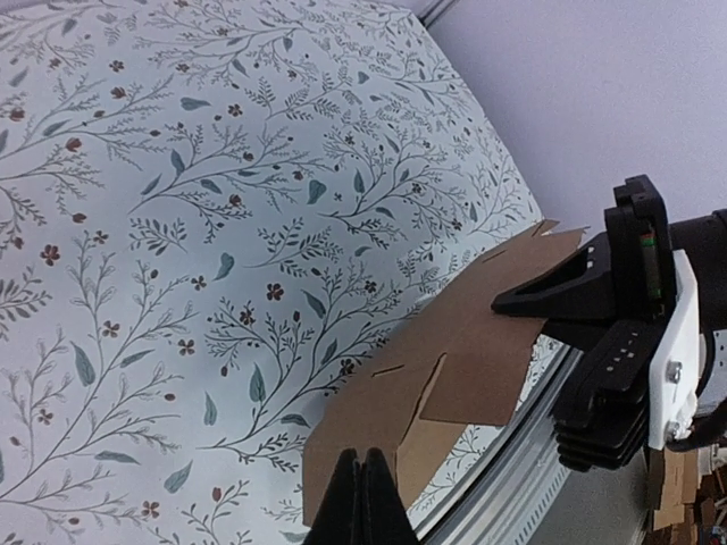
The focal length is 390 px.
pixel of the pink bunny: no pink bunny in view
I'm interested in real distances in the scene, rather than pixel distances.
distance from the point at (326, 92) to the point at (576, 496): 0.71 meters
